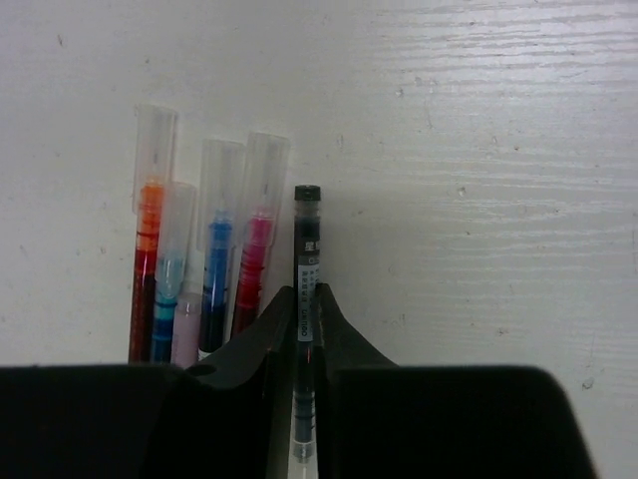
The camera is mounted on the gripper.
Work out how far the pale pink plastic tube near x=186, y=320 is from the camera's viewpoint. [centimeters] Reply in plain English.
Relative to the camera, the pale pink plastic tube near x=186, y=320 sits at a depth of 16.7 centimetres.

